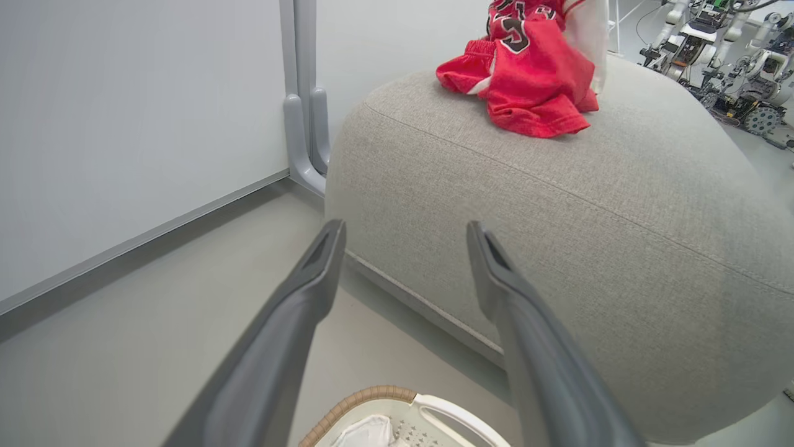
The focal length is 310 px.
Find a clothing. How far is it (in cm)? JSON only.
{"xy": [533, 87], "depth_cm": 31.5}
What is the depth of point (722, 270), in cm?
24.7
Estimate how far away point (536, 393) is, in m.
0.06
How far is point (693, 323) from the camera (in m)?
0.26
